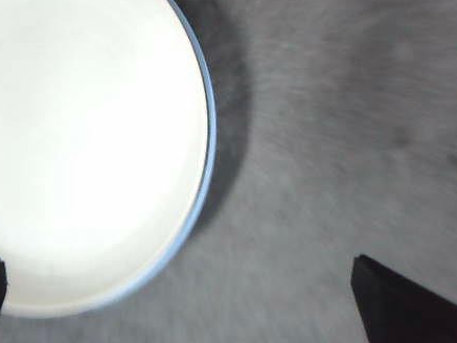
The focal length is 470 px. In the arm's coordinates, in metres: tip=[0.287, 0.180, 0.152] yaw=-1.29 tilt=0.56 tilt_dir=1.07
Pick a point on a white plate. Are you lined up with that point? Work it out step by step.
White plate: pixel (39, 107)
Where the gripper would land: (278, 222)
Gap right in the picture ~ -0.132 m
Gap up in the picture ~ 0.060 m
Picture right, in the arm's axes = (cos(yaw), sin(yaw)) = (cos(-1.29), sin(-1.29)) = (0.277, -0.961)
Picture up, in the arm's axes = (-sin(yaw), cos(yaw)) = (0.961, 0.277)
Move = gap right * picture right + gap up * picture up = -0.132 * (0.277, -0.961) + 0.060 * (0.961, 0.277) = (0.021, 0.143) m
Goal = tip + move = (0.287, 0.180) + (0.021, 0.143) = (0.308, 0.323) m
Length of the move = sqrt(0.021**2 + 0.143**2) = 0.145 m
Lined up (within 0.02 m)? 0.145 >= 0.02, so no
